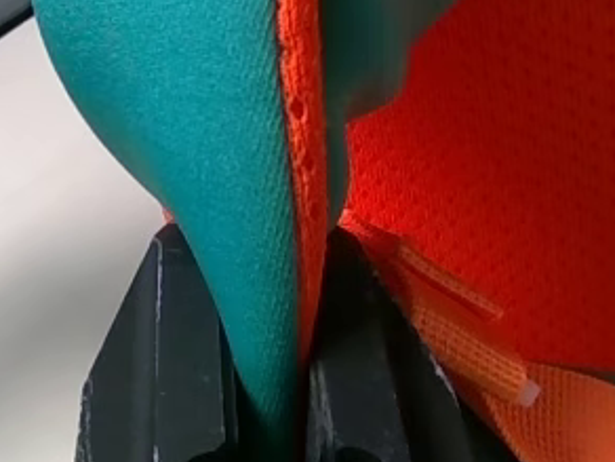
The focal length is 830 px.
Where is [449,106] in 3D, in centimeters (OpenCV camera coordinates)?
(2.6, -2.3, 15.8)

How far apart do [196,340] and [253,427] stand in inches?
0.43

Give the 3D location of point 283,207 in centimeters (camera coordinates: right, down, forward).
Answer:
(-0.3, -0.2, 8.4)

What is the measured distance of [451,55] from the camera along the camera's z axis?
155 millimetres

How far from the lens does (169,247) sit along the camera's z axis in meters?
0.104

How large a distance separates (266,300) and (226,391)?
0.010 m

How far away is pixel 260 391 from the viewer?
0.295ft

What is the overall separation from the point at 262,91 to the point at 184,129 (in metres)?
0.011

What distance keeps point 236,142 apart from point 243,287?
0.016 meters

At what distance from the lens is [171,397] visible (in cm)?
8.3

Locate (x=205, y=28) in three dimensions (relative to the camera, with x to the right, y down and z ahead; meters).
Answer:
(-0.010, -0.020, 0.081)

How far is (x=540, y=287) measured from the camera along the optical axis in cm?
18.2

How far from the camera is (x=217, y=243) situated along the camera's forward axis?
89 millimetres

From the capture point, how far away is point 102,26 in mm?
87

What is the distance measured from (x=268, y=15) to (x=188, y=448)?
0.041 m

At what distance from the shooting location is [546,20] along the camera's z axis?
0.498ft

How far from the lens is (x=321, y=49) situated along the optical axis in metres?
0.081

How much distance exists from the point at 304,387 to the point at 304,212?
20 mm
